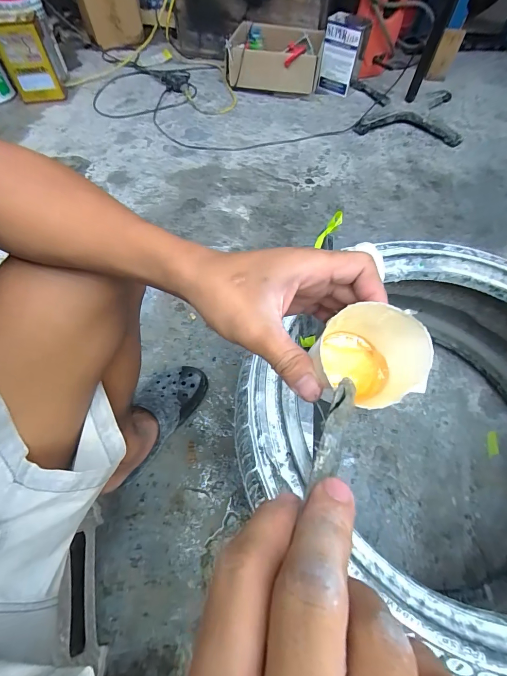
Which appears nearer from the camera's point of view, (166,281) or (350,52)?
(166,281)

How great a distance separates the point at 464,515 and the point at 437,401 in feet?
0.73

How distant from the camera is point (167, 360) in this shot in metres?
0.77

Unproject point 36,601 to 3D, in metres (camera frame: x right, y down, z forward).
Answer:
(-0.203, 0.248, 0.306)

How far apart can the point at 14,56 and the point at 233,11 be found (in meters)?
0.84

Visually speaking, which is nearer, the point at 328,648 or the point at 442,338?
the point at 328,648

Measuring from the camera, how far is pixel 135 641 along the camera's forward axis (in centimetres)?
52.1

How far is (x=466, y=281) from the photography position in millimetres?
612

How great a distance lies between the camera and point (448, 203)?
1063mm

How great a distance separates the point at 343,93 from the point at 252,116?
16.81 inches

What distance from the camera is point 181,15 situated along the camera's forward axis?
1414mm

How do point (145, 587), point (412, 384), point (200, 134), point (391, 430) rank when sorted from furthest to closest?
point (200, 134) > point (391, 430) > point (145, 587) > point (412, 384)

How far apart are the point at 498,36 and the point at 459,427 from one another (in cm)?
203.7

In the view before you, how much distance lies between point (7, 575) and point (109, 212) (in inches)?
12.95

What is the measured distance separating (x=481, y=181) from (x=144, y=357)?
1250mm

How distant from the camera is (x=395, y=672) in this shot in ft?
0.29

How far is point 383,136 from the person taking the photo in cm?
125.1

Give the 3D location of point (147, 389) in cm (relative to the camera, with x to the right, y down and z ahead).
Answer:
(-22.2, 10.8, 68.2)

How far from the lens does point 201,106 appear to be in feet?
4.25

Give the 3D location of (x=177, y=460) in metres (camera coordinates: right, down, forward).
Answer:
(-0.155, 0.247, 0.660)

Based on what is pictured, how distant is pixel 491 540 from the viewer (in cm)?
60.5

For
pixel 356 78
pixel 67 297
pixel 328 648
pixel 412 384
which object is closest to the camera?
pixel 328 648
